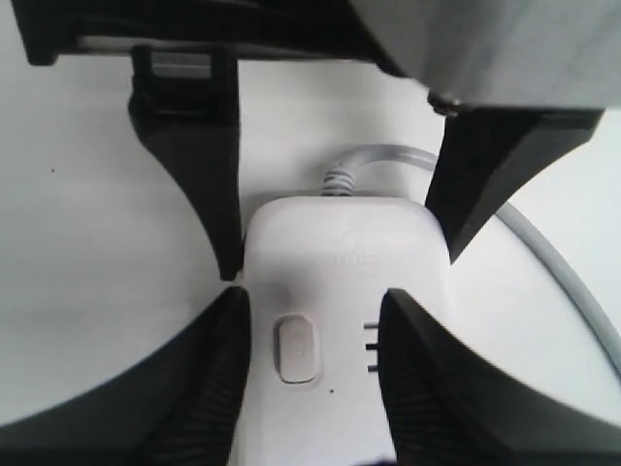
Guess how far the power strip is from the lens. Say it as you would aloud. sixteen centimetres
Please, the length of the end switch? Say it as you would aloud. two centimetres
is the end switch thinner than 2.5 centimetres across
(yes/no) yes
